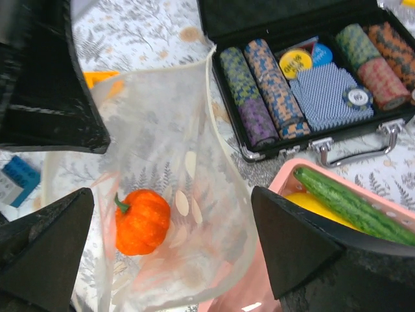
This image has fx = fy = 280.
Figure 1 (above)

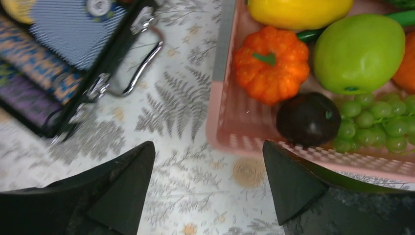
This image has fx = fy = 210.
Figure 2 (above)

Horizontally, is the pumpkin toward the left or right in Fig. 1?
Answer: left
